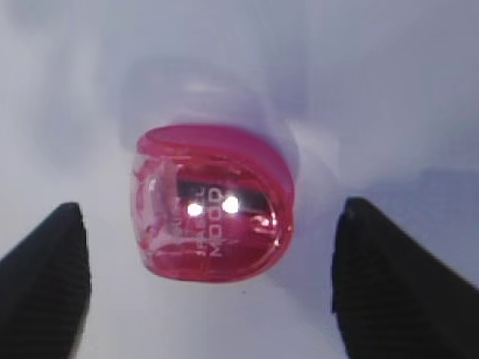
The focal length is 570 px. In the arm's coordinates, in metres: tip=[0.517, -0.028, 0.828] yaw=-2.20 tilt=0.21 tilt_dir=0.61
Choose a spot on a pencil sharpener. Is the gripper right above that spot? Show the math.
Pencil sharpener: pixel (212, 217)
Where the gripper would land: (218, 180)
Error right in the picture: about -0.001 m
Error up in the picture: about -0.009 m
Picture right, in the arm's axes = (cos(yaw), sin(yaw)) = (cos(-2.20), sin(-2.20)) = (-0.589, -0.808)
Picture up, in the arm's axes = (-sin(yaw), cos(yaw)) = (0.808, -0.589)
Move = error right * picture right + error up * picture up = -0.001 * (-0.589, -0.808) + (-0.009) * (0.808, -0.589) = (-0.007, 0.006) m
Target = tip + move = (0.517, -0.028) + (-0.007, 0.006) = (0.510, -0.022) m
Length of the move = sqrt((-0.007)^2 + 0.006^2) = 0.009 m
Lined up (within 0.02 m)? 0.009 < 0.02, so yes
